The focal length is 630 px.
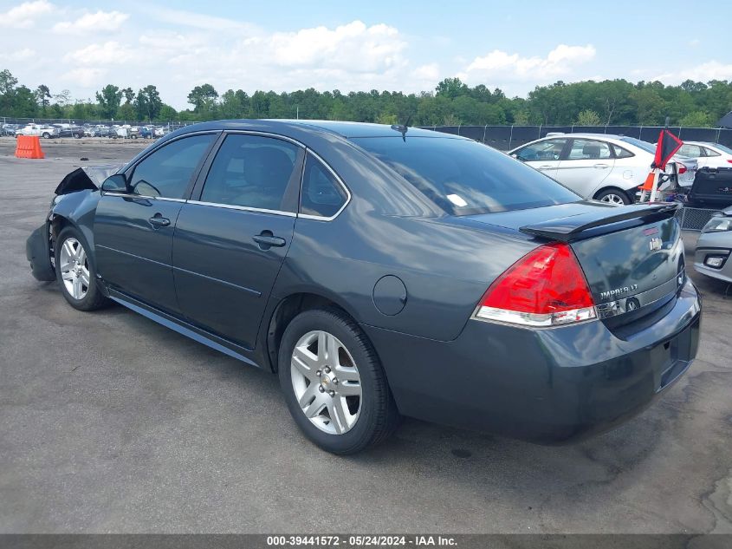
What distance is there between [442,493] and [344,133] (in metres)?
1.93

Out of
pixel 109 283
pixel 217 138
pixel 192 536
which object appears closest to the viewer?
pixel 192 536

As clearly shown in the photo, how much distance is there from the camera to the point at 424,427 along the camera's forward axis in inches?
136

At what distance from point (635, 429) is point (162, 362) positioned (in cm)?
297

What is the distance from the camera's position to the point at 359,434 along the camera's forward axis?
2.95m

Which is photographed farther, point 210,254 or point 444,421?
point 210,254

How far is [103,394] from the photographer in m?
3.75

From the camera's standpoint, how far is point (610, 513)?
2703mm

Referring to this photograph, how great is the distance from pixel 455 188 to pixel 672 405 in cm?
195

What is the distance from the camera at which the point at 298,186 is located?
3.31 meters

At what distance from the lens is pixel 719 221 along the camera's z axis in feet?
20.7

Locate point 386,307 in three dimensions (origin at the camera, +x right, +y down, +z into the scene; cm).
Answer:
(9, 14, 272)

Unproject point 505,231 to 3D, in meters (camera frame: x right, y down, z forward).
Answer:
(0.58, -0.18, 2.62)

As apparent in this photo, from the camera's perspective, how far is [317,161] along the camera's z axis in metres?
3.28

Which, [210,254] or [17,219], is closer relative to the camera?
[210,254]

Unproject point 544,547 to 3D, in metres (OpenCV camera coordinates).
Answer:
(0.70, 1.07, 2.47)

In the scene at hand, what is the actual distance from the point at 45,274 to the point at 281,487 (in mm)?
3890

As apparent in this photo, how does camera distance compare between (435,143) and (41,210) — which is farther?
(41,210)

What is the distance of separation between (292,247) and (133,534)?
144 centimetres

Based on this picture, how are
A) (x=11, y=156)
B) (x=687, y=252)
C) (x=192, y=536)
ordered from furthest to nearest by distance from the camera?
(x=11, y=156) > (x=687, y=252) > (x=192, y=536)

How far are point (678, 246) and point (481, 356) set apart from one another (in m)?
1.39

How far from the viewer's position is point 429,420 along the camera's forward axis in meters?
2.76

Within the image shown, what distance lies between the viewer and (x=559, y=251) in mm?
2467
